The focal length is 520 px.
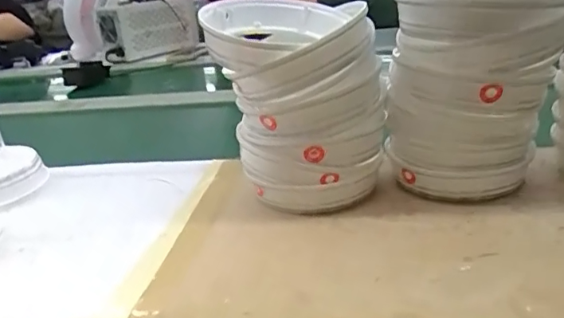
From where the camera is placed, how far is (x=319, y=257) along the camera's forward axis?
1.533 ft

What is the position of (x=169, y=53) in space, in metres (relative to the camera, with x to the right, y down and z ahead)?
(-0.317, -0.297, 1.457)

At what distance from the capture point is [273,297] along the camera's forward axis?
1.381ft

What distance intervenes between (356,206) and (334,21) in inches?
8.16

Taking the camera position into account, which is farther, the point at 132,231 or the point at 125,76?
the point at 125,76

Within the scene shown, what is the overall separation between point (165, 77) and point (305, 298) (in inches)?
44.76

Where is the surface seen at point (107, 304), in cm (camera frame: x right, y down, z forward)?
(-17.8, 14.8, 52.4)

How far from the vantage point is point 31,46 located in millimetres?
1606

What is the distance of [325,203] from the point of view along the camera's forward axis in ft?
1.735

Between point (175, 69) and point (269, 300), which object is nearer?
point (269, 300)

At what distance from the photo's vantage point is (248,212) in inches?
22.21

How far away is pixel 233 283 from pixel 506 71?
301 mm

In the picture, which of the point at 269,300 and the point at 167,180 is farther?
the point at 167,180

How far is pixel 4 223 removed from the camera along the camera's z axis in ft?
1.910

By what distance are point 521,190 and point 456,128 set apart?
10.2 centimetres

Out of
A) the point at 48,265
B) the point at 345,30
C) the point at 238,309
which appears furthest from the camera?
the point at 48,265

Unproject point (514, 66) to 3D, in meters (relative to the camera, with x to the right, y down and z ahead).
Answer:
(0.201, -0.080, 0.449)

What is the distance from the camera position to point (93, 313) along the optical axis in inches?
20.54

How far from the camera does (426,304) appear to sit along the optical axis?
1.260ft

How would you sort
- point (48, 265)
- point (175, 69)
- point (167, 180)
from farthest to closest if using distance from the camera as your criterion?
point (175, 69) > point (167, 180) > point (48, 265)

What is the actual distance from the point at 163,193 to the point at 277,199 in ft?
0.574

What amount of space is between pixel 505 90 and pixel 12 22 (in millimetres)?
1867

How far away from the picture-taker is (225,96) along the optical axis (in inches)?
38.85
